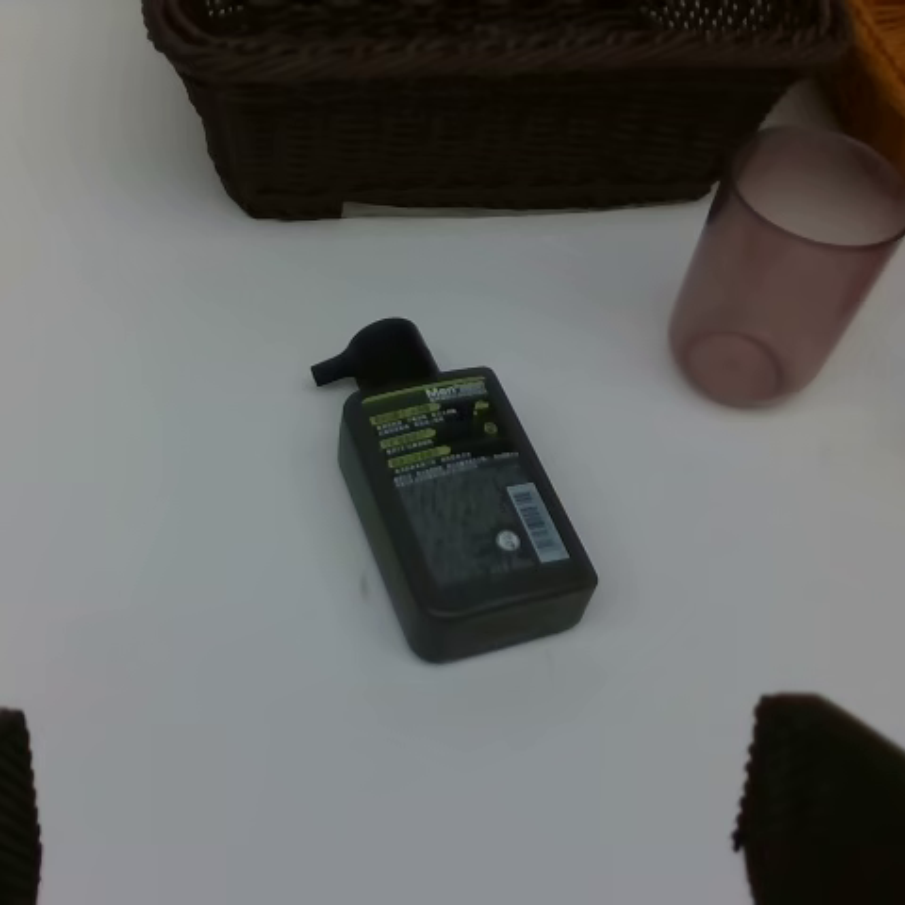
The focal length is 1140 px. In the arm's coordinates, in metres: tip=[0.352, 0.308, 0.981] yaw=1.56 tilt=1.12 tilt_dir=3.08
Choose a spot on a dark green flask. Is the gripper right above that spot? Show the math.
Dark green flask: pixel (459, 510)
Spot straight below the gripper: below the picture
Offset right in the picture: about 0.053 m
Offset up in the picture: about 0.187 m
Picture right, in the arm's axes = (cos(yaw), sin(yaw)) = (cos(1.56), sin(1.56)) = (0.011, 1.000)
Picture up, in the arm's axes = (-sin(yaw), cos(yaw)) = (-1.000, 0.011)
Move = offset right * picture right + offset up * picture up = 0.053 * (0.011, 1.000) + 0.187 * (-1.000, 0.011) = (-0.186, 0.055) m
Target = tip + move = (0.352, 0.308) + (-0.186, 0.055) = (0.166, 0.363) m
Distance to move = sqrt((-0.186)^2 + 0.055^2) = 0.194 m
Lined up (within 0.02 m)? 0.194 >= 0.02, so no
